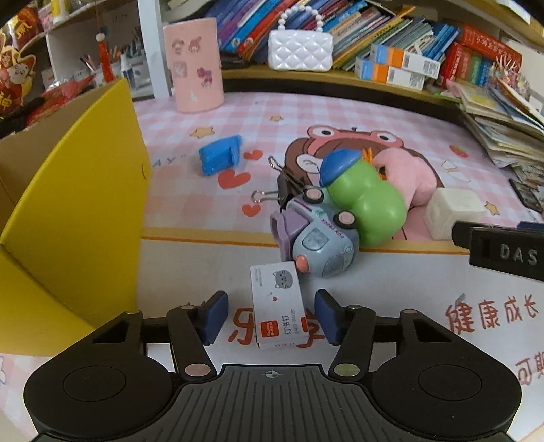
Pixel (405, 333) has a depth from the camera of 7.5cm.
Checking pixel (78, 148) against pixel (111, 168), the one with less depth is pixel (78, 148).
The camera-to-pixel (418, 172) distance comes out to 19.9cm.
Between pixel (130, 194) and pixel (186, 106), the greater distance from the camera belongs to pixel (186, 106).
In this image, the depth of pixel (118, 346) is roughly 6.3cm.
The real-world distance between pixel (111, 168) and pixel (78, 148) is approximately 4.5cm.
